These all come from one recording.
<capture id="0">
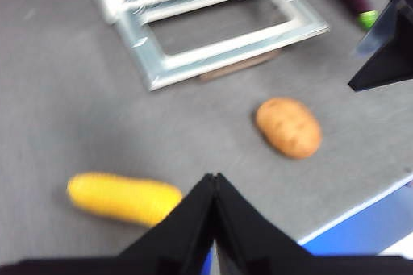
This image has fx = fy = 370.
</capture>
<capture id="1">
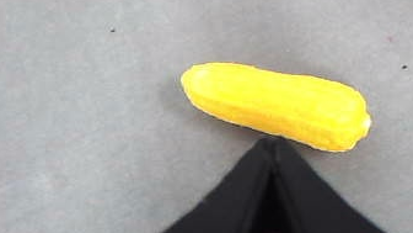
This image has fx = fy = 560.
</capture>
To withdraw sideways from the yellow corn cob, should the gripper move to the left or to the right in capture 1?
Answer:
left
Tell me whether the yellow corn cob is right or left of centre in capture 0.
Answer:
left
